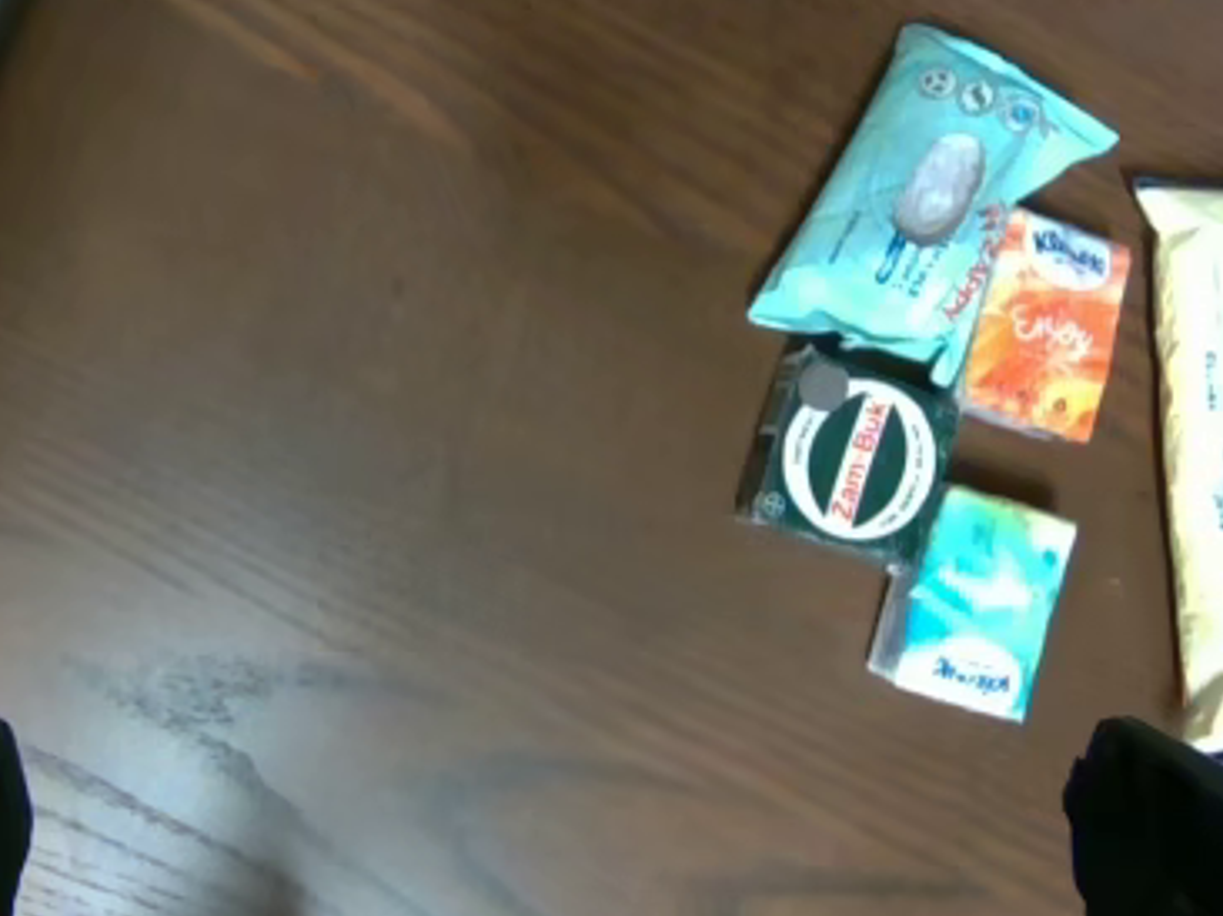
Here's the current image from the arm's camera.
Could you tell me the width of the small orange packet @ (1054, 299)? Roughly is fine.
=> 5 centimeters.
Give the true size of the small orange packet @ (1054, 299) along its longest axis. Roughly is fine.
=> 7 centimeters.
Report the depth value at the small orange packet @ (1054, 299). Roughly is fine.
=> 38 centimeters.
